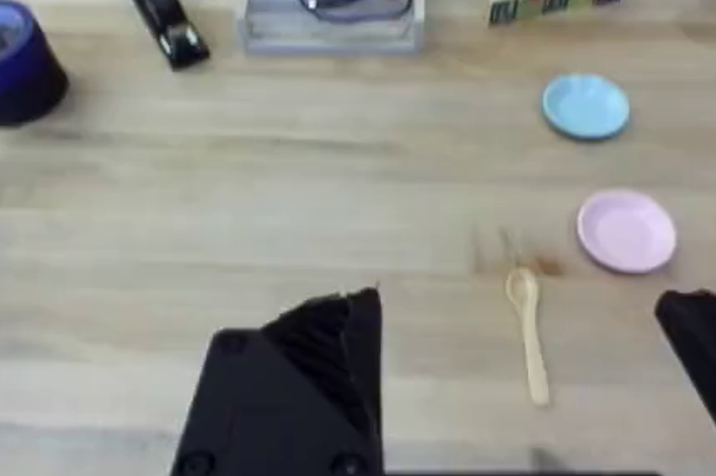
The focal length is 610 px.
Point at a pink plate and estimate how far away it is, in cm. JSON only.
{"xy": [627, 235], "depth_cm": 50.3}
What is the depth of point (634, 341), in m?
0.461
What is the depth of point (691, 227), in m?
0.513
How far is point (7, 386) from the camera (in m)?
0.445
